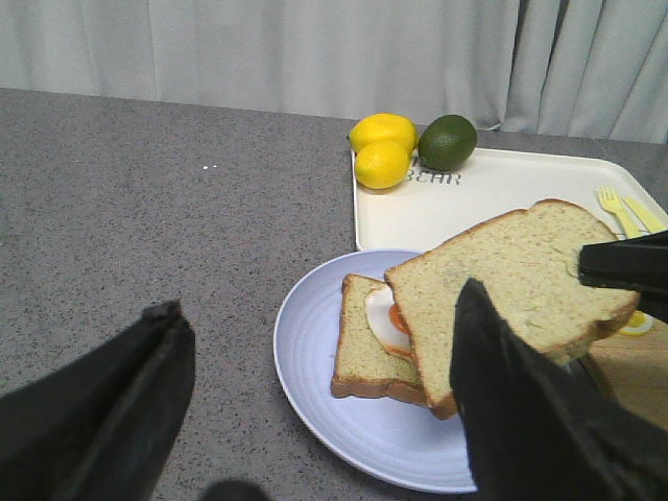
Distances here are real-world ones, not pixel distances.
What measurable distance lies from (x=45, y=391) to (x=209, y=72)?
0.711 metres

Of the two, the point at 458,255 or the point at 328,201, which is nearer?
the point at 458,255

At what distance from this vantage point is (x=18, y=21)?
68.5cm

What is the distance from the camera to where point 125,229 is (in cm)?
51.3

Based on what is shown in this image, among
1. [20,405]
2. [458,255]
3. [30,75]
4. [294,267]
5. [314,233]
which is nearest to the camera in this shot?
[20,405]

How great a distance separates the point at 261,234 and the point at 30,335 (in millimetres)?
219

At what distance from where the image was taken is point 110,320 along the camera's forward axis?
16.38 inches

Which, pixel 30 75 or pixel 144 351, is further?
pixel 30 75

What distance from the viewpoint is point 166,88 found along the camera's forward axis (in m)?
0.743

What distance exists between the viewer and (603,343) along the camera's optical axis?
42.9 centimetres

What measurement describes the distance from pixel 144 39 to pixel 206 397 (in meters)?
0.527

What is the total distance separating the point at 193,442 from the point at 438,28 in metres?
0.597

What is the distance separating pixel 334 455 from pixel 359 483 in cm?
2.4

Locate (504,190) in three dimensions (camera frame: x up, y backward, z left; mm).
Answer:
(46, -646, -213)

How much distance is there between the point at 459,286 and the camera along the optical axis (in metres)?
0.339

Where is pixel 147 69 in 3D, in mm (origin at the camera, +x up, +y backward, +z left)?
(222, -725, 263)

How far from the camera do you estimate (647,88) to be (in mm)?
764

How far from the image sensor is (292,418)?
36.1 cm

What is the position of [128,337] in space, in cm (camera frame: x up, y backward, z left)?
(-1.9, -8.9, 3.6)

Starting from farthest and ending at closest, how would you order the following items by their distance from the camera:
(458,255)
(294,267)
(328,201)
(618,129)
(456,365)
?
(618,129), (328,201), (294,267), (458,255), (456,365)

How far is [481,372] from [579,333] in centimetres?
22.4

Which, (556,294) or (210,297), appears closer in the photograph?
(556,294)

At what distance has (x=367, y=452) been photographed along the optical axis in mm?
341
